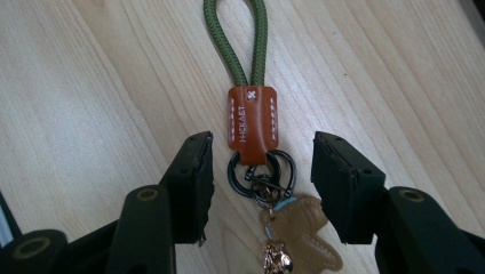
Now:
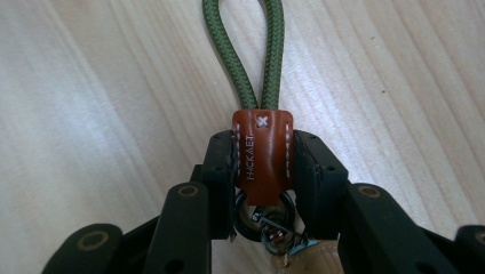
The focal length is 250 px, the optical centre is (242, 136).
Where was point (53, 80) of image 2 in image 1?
[78, 72]
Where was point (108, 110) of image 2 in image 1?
[122, 94]
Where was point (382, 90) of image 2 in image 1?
[344, 73]
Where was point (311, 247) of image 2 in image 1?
[292, 202]
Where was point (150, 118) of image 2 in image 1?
[157, 100]
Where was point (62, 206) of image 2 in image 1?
[82, 176]
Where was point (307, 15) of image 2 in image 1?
[281, 17]
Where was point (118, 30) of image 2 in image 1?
[132, 31]
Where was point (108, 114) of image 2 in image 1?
[122, 98]
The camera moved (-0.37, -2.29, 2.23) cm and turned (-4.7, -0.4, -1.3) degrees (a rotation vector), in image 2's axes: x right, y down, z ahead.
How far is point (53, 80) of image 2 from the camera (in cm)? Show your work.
Same point in image 1: (78, 72)
Lens distortion: small
Corrected for the turn = (78, 72) rotated by (4.7, 0.4, 1.3) degrees = (78, 46)
Parallax in y = 46 - 80 = -34 px
Pixels from centre = 46 - 136 = -90 px
Depth = (focal length * move down - pixels from centre * move ahead) / parallax = (250 * (-2.29) - (-90) * 2.23) / (-34) = (-572.5 - (-200.7)) / (-34) = -371.8 / (-34) = 10.9 cm
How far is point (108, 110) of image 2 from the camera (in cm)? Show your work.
Same point in image 1: (122, 94)
Lens distortion: small
Corrected for the turn = (122, 94) rotated by (4.7, 0.4, 1.3) degrees = (123, 70)
Parallax in y = 70 - 110 = -40 px
Pixels from centre = 70 - 136 = -66 px
Depth = (focal length * move down - pixels from centre * move ahead) / parallax = (250 * (-2.29) - (-66) * 2.23) / (-40) = (-572.5 - (-147.18)) / (-40) = -425.32 / (-40) = 10.6 cm
